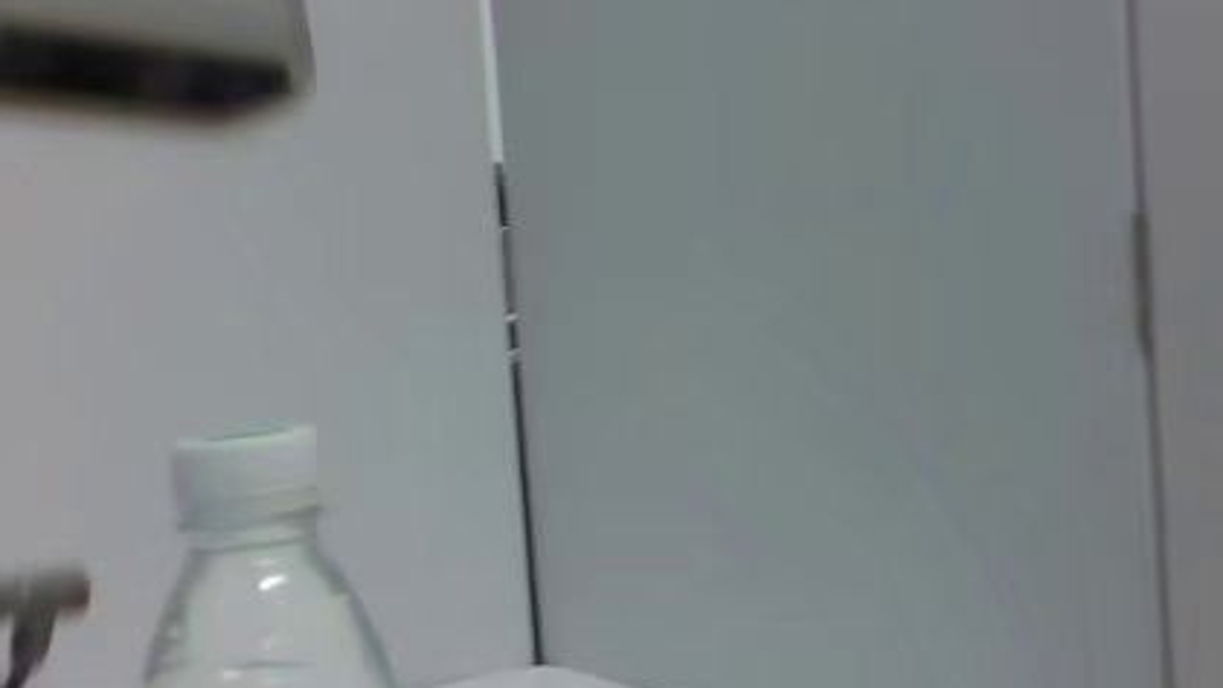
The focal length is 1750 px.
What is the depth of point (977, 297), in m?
0.646
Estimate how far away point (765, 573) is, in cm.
75.8
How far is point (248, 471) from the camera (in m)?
0.378
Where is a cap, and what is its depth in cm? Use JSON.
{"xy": [239, 477], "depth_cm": 37.8}
